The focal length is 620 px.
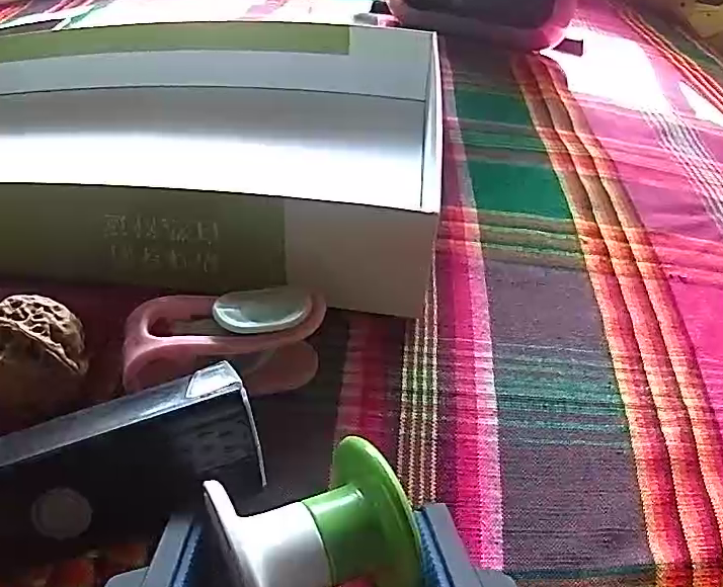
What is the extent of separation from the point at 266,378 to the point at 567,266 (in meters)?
0.11

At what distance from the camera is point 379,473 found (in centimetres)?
10.1

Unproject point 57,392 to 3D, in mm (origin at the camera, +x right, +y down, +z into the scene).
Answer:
(-70, 22, 129)

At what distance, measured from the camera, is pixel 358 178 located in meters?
0.23

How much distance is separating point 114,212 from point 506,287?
0.12 metres

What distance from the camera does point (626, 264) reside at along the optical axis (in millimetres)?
203

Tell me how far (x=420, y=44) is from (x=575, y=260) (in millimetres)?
123

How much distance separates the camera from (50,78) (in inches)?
11.08

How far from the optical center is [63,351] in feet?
0.42

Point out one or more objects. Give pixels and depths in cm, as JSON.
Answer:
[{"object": "open box", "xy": [146, 149], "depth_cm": 23.8}, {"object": "green-and-white spool", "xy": [308, 549], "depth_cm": 9.7}]

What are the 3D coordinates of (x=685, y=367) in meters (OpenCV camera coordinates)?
(0.098, 0.020, 0.169)

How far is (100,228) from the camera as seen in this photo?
16.1 centimetres

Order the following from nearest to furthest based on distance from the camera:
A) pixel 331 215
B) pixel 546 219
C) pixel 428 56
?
pixel 331 215, pixel 546 219, pixel 428 56

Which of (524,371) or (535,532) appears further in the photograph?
(524,371)

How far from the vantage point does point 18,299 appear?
0.14 metres

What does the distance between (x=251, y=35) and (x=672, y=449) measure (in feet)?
0.78

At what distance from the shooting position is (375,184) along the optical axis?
8.72 inches

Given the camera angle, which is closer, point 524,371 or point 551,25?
point 524,371
